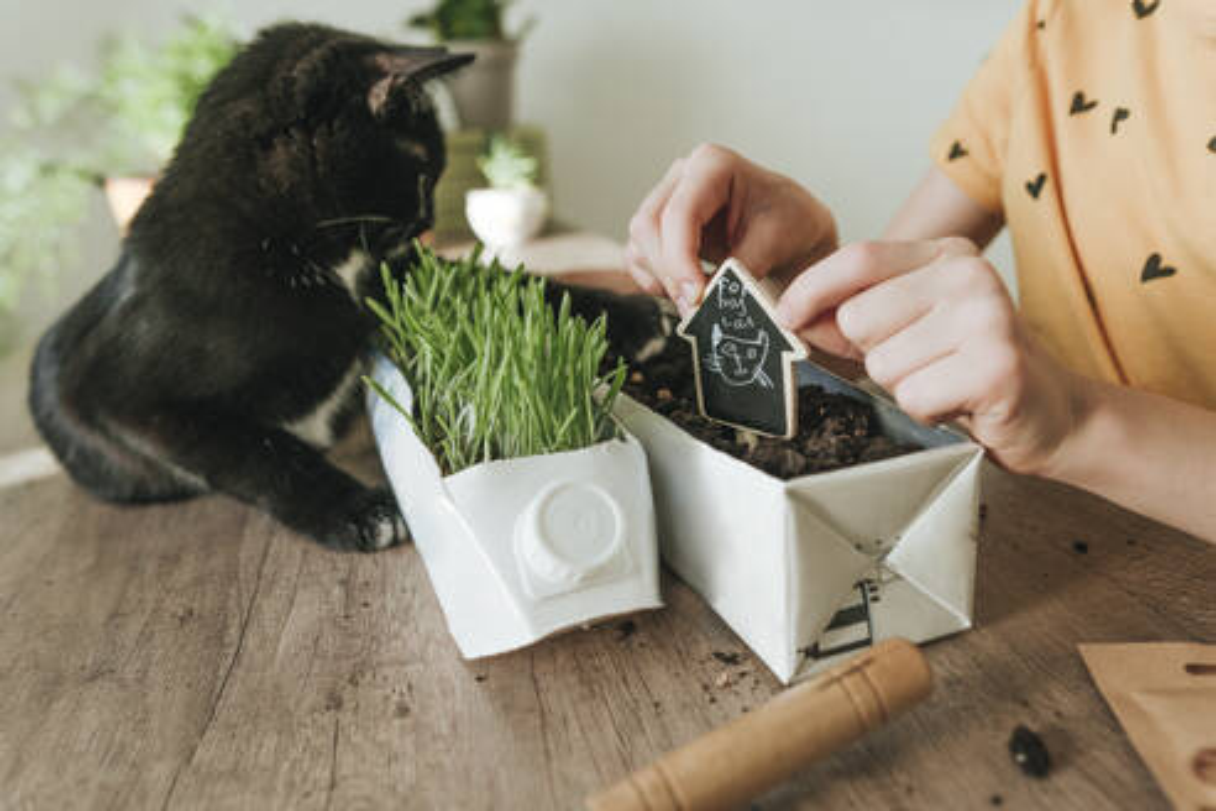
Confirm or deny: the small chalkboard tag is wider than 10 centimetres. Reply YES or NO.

NO

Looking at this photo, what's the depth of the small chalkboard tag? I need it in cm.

48.9 centimetres

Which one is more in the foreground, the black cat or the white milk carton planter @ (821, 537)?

The white milk carton planter

